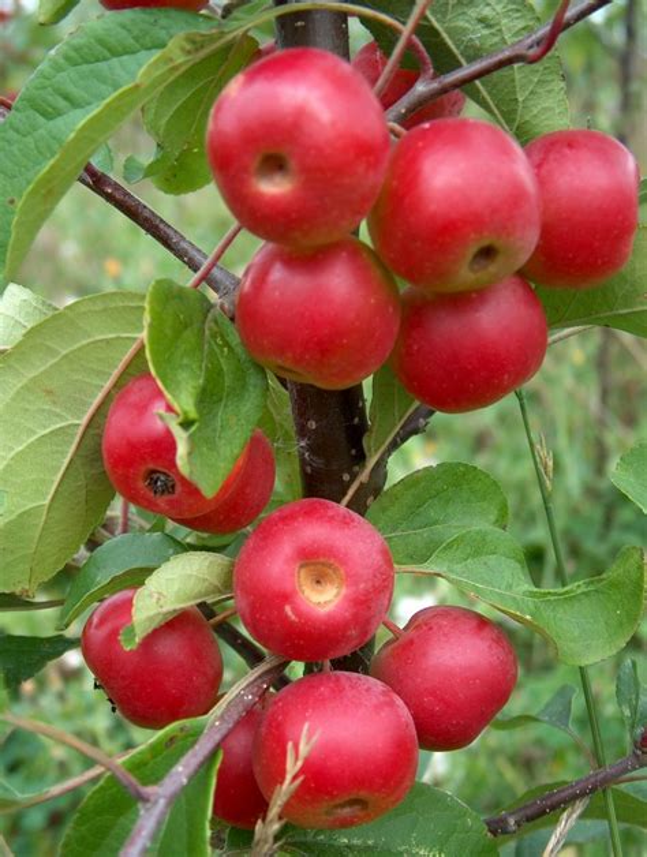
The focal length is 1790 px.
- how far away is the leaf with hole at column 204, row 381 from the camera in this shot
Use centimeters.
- approximately 33.9 cm
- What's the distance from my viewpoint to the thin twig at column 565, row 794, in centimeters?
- approximately 41.0 cm
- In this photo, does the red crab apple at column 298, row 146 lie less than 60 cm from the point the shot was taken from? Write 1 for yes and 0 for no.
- 1
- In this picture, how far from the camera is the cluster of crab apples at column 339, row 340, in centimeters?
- approximately 33.0 cm
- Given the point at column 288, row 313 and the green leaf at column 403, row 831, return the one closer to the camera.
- the point at column 288, row 313
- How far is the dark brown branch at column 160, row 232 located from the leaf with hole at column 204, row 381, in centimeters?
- approximately 6.8 cm
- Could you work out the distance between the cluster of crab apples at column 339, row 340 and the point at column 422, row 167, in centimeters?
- approximately 3.5 cm
